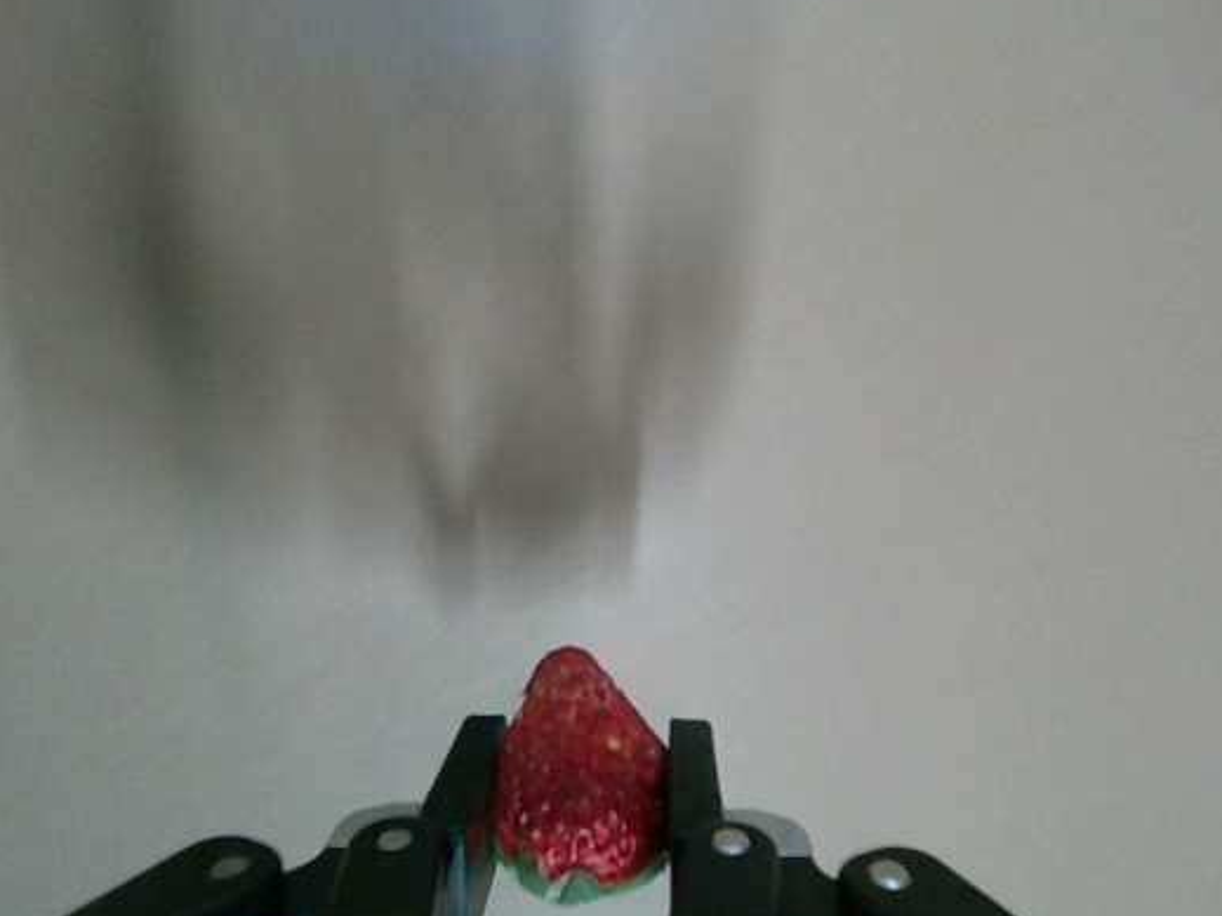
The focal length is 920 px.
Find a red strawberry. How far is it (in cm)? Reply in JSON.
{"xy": [582, 771], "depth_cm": 13.3}
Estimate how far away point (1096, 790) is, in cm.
23.9
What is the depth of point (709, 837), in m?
0.119
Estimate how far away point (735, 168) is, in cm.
16.8
